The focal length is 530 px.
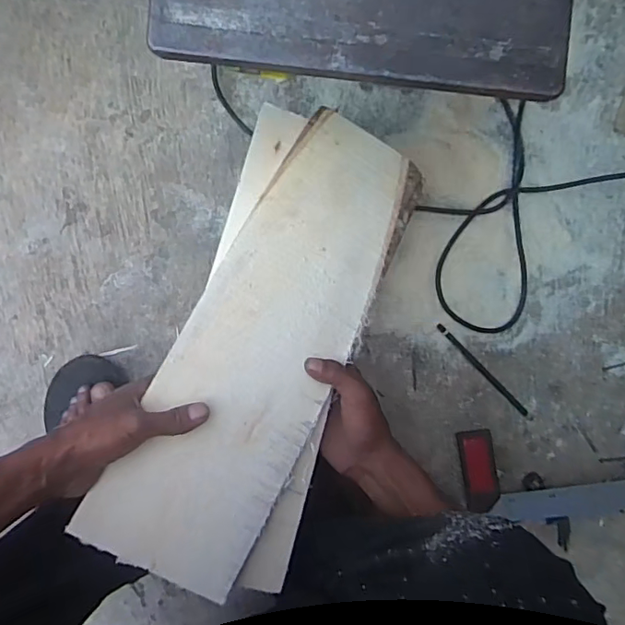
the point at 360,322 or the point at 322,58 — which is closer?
the point at 322,58

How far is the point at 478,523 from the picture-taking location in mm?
319

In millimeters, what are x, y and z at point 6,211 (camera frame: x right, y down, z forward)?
(-373, -123, 644)

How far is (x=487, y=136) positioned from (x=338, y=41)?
0.305 meters

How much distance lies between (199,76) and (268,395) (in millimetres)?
403

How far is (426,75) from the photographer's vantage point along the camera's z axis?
417 mm

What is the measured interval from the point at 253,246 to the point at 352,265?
0.332ft

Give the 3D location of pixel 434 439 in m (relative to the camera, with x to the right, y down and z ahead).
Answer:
(0.155, 0.160, 0.668)

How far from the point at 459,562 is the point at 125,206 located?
21.42 inches

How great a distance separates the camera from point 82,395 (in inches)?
24.48

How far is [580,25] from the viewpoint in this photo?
2.147 feet

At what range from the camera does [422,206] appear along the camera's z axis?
25.68 inches

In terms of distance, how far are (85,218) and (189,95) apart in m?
0.197

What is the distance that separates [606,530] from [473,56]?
58.2 centimetres

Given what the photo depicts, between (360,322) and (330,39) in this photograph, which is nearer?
(330,39)

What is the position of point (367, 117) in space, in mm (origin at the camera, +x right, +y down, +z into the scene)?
(68, -242, 655)

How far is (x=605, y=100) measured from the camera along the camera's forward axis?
65.8 centimetres

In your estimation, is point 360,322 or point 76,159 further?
point 76,159

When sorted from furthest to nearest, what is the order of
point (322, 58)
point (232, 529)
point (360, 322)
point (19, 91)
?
point (19, 91), point (360, 322), point (232, 529), point (322, 58)

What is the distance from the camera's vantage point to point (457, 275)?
2.158ft

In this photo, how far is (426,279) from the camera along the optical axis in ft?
2.151

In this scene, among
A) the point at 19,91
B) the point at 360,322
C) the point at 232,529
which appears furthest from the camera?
the point at 19,91

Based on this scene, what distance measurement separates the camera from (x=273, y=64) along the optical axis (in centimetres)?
41.5
